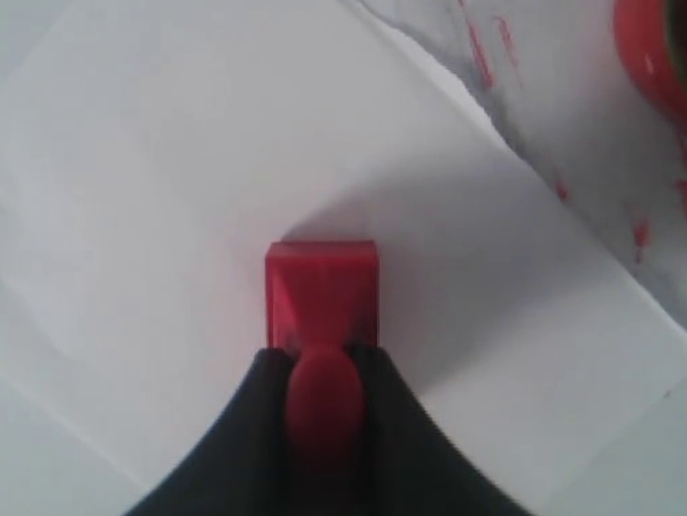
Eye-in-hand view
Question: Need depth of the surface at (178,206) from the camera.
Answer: 12.3 centimetres

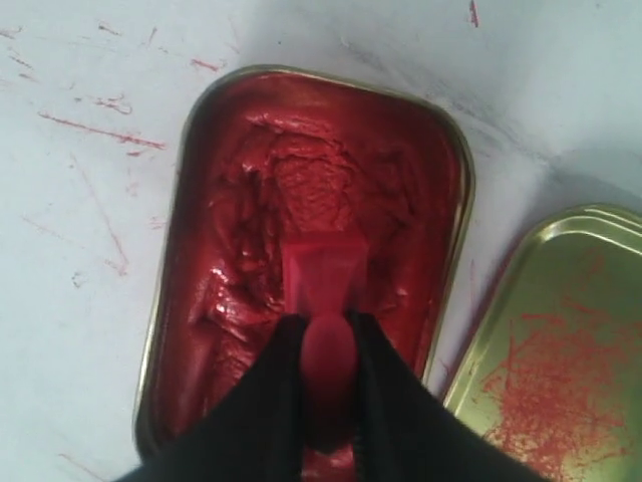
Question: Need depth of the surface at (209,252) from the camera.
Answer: 14.8 centimetres

